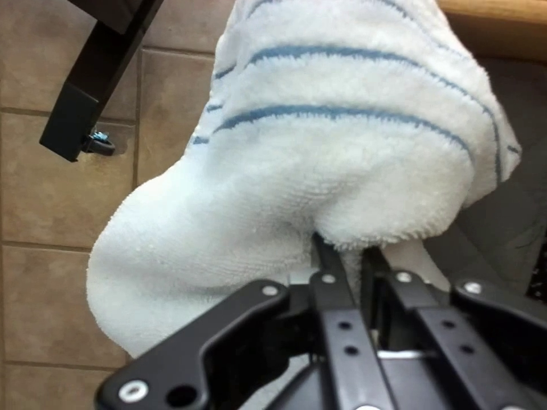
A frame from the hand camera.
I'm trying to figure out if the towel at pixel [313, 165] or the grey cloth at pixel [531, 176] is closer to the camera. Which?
towel

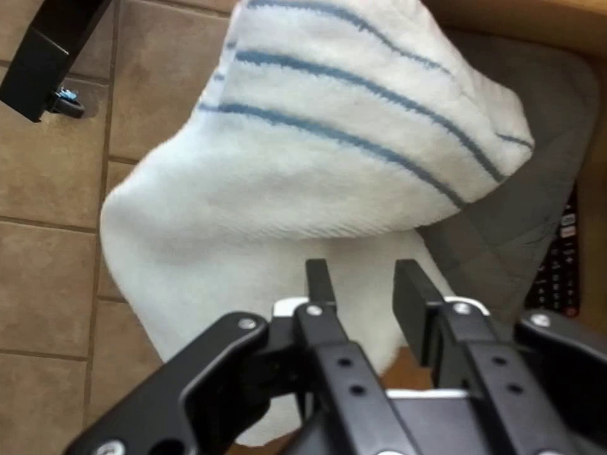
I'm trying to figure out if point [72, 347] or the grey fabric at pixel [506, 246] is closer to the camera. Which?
grey fabric at pixel [506, 246]

